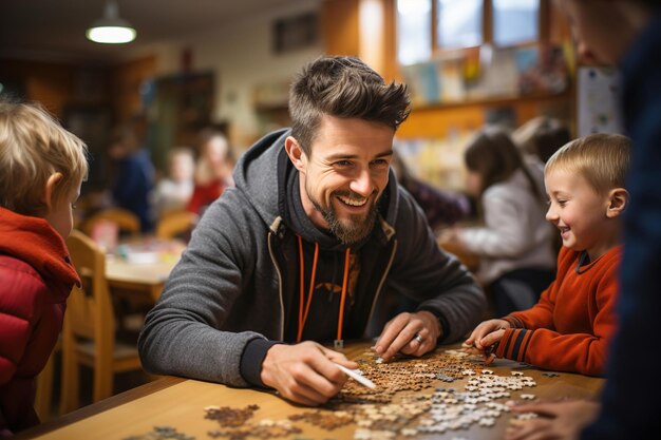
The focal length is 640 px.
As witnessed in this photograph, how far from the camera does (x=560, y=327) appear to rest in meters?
1.63

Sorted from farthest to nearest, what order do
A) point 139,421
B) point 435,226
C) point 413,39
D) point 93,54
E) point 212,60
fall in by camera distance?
point 93,54 → point 212,60 → point 413,39 → point 435,226 → point 139,421

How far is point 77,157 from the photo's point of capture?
1516mm

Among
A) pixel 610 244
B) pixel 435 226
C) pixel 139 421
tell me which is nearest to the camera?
pixel 139 421

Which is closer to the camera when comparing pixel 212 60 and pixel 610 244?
pixel 610 244

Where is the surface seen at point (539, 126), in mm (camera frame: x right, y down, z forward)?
(1387, -625, 4262)

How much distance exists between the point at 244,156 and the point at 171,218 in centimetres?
368

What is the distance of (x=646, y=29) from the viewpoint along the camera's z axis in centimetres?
79

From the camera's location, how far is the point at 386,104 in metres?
1.73

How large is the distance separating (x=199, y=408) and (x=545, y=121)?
3.61m

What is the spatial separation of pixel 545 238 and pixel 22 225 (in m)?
3.23

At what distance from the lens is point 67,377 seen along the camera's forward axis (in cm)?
343

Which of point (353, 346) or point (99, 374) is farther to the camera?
point (99, 374)

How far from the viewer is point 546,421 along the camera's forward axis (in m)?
1.12

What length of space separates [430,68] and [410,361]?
5441 mm

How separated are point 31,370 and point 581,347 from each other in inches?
48.9

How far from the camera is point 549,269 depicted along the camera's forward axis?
3902mm

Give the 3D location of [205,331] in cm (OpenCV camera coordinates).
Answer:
(-30, 27, 154)

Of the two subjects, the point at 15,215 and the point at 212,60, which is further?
the point at 212,60

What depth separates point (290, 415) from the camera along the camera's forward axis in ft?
4.17

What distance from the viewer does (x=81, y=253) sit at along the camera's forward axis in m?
3.12

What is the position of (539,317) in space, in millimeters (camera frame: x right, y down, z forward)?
(556, 259, 1709)

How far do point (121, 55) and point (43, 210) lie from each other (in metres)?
11.6
